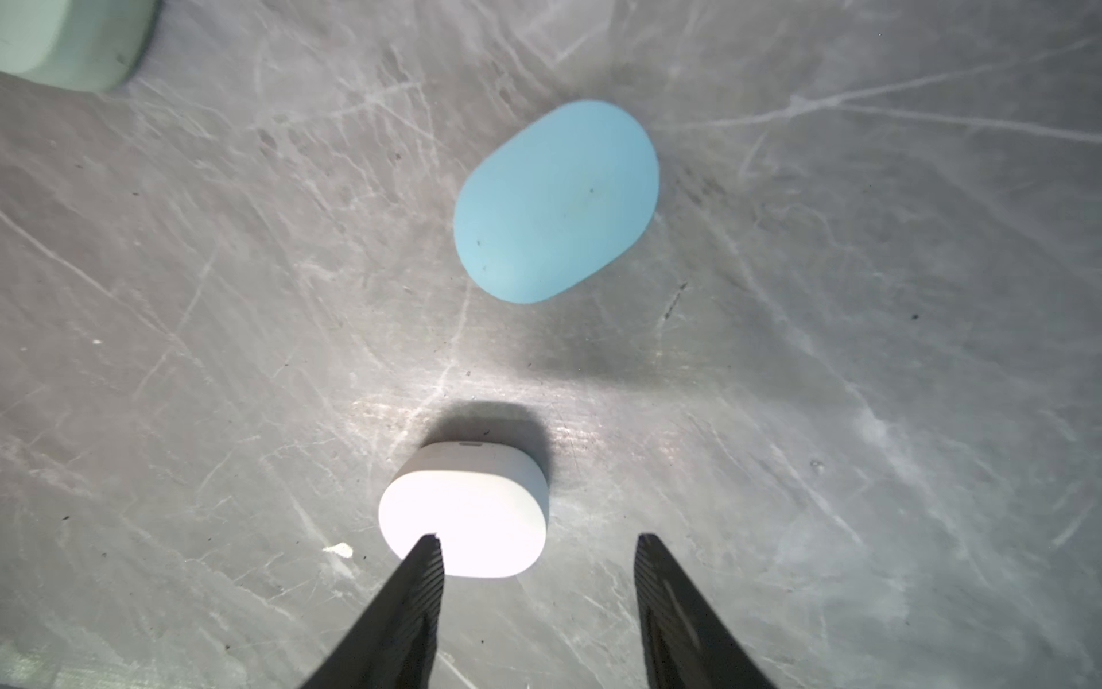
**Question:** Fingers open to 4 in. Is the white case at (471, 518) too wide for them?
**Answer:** No.

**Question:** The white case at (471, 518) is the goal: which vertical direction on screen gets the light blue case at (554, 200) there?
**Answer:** Down.

